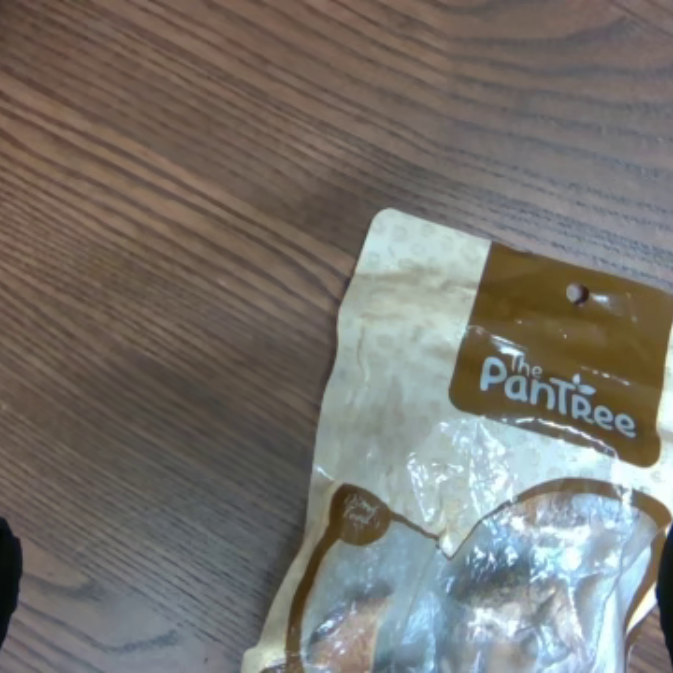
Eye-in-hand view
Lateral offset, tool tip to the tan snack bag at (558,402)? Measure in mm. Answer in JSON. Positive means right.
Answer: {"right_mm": 75}
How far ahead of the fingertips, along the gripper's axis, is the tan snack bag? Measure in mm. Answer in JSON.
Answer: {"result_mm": 98}
